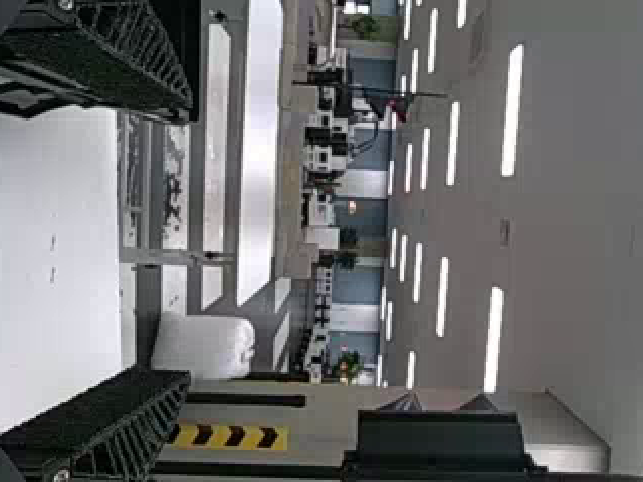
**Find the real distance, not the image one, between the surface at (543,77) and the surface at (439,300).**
Roughly 4.04 m in a straight line.

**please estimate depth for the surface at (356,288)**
Depth: 10.62 m.

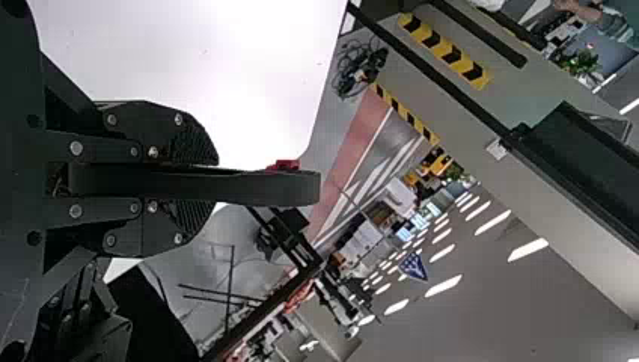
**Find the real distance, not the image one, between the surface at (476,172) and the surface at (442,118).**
Roughly 0.51 m in a straight line.

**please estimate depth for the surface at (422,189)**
Depth: 7.32 m.

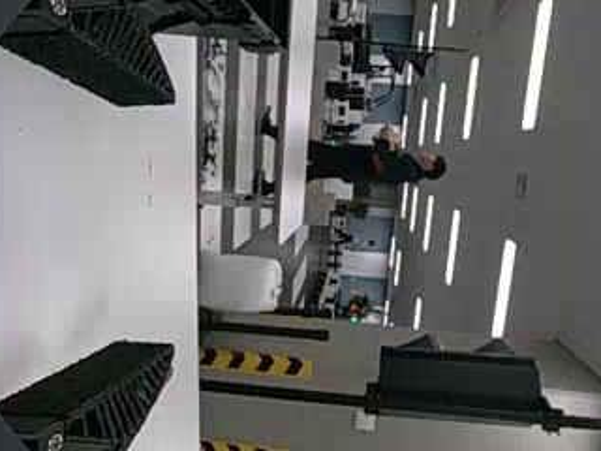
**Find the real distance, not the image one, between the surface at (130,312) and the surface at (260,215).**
Roughly 3.87 m in a straight line.

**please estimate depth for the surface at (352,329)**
Depth: 3.05 m.

